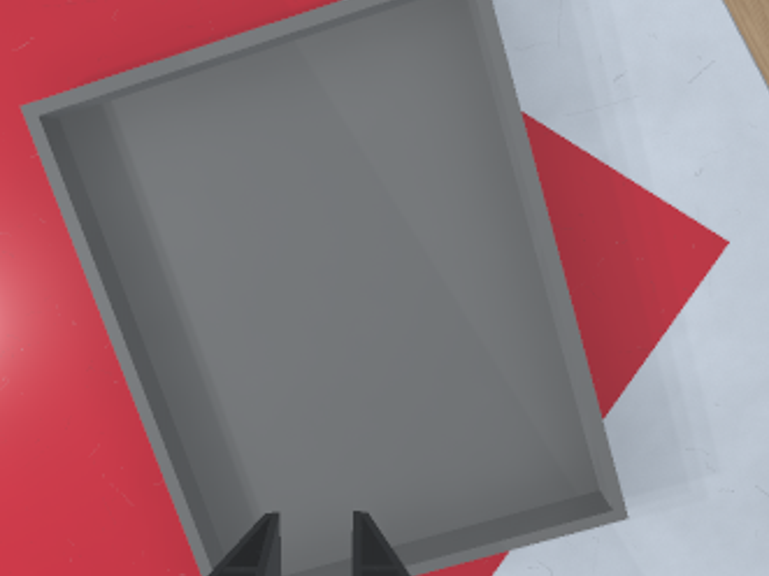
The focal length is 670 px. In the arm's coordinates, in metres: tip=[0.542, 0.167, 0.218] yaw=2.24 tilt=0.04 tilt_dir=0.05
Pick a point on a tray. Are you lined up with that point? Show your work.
Tray: at (338, 284)
Spot straight below the gripper: (351, 307)
Offset right in the picture ~ -0.007 m
Offset up in the picture ~ 0.012 m
Picture right, in the arm's axes = (cos(yaw), sin(yaw)) = (cos(2.24), sin(2.24)) = (-0.620, 0.784)
Picture up, in the arm's axes = (-sin(yaw), cos(yaw)) = (-0.784, -0.620)
Move = offset right * picture right + offset up * picture up = -0.007 * (-0.620, 0.784) + 0.012 * (-0.784, -0.620) = (-0.005, -0.013) m
Goal = tip + move = (0.542, 0.167) + (-0.005, -0.013) = (0.537, 0.154) m
Length of the move = sqrt((-0.005)**2 + (-0.013)**2) = 0.014 m
Lined up (within 0.02 m)? 0.014 < 0.02, so yes
